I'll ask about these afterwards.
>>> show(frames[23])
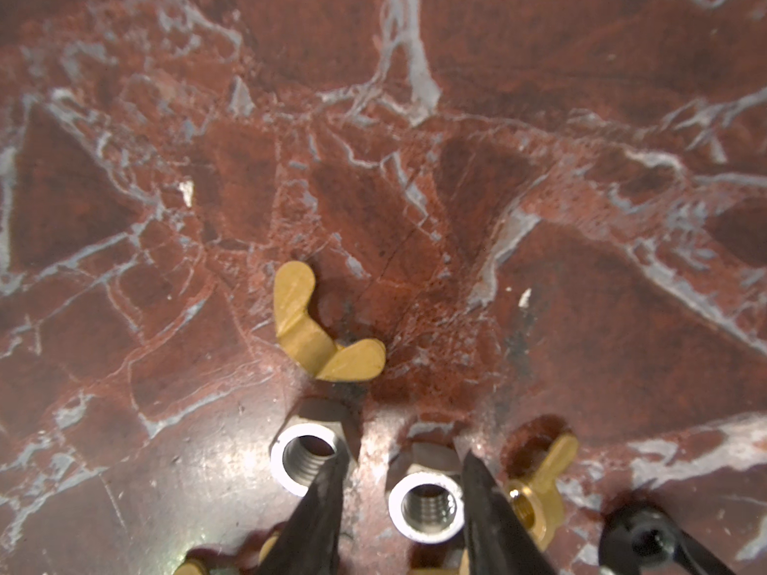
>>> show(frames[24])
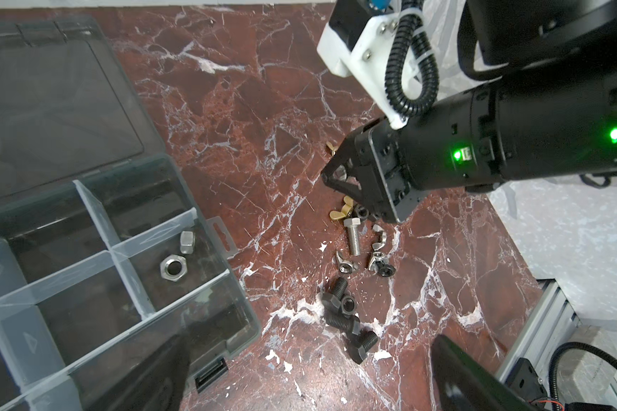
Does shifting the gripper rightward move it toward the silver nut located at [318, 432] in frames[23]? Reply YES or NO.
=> NO
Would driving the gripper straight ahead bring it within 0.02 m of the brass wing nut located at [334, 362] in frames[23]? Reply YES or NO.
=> NO
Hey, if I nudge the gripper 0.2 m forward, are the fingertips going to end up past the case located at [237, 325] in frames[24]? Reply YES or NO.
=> YES
